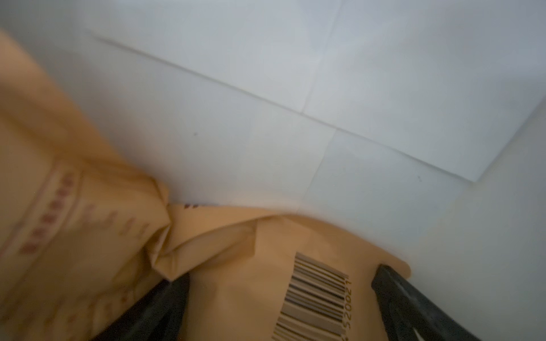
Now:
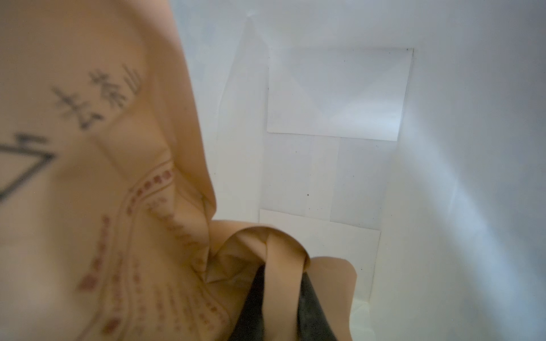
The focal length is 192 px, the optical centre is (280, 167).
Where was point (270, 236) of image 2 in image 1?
moved
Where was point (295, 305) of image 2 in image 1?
moved
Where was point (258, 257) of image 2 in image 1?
moved
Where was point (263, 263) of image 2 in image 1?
moved
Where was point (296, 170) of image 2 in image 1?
[212, 175]
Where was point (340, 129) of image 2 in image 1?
[344, 12]
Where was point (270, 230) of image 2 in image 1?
moved
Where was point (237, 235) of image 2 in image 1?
moved
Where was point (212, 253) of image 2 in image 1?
moved
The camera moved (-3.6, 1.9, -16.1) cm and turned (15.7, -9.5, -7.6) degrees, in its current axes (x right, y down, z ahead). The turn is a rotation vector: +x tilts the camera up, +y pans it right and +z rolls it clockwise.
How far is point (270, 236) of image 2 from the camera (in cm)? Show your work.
In image 1: it moved, so can't triangulate
Estimated depth ≈ 8.5 cm
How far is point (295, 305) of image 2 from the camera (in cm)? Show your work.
In image 1: it moved, so can't triangulate
Estimated depth ≈ 6.8 cm
